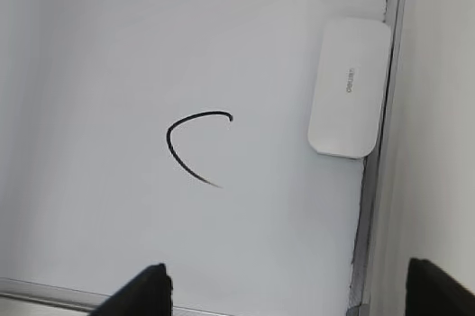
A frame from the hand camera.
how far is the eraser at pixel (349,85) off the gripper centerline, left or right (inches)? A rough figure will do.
3 right
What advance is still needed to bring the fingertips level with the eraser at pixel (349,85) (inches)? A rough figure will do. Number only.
13
